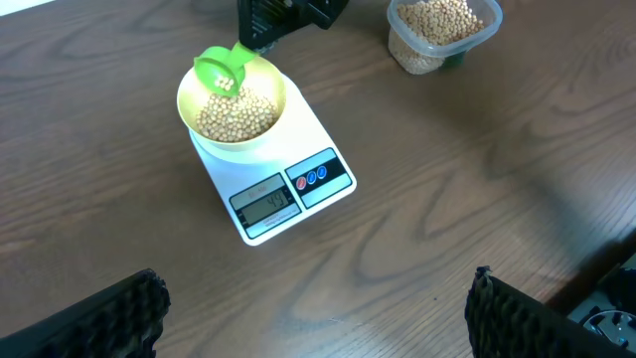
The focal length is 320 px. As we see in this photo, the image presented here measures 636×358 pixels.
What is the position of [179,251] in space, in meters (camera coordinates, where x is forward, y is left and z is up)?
(0.359, 0.158, -0.080)

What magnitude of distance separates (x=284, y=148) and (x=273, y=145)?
1.4 cm

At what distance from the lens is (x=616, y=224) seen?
426 millimetres

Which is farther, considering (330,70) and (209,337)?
(330,70)

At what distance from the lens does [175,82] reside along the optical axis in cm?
44.2

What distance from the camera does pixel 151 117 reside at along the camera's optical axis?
418mm

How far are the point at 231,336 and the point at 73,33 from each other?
18.49 inches

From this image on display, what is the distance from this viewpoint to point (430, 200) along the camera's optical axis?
413mm

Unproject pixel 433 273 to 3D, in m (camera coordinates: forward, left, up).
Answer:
(0.378, -0.133, -0.111)

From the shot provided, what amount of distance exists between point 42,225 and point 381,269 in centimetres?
38.4

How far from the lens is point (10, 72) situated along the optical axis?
1.387 feet

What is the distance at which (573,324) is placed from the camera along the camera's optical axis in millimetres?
65

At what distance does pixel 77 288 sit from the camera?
0.34 meters

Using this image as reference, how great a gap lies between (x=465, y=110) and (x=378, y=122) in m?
0.14

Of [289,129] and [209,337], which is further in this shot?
[289,129]

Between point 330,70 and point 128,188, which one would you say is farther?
point 330,70

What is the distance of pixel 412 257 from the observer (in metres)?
0.38
